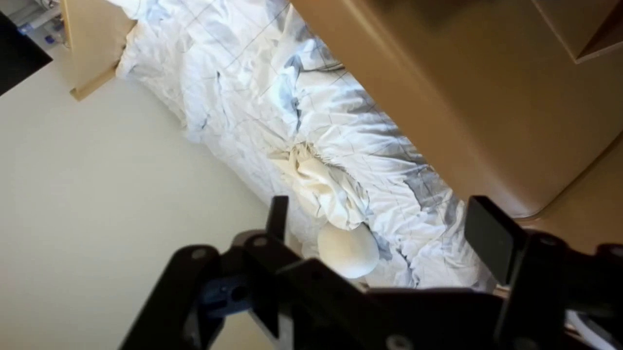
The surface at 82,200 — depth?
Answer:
around 1.98 metres
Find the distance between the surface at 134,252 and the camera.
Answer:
around 2.11 metres
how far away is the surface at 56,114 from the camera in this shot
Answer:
around 1.93 metres
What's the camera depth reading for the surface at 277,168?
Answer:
around 1.77 metres
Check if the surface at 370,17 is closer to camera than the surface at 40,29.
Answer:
yes
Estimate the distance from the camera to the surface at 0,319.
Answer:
around 1.77 metres
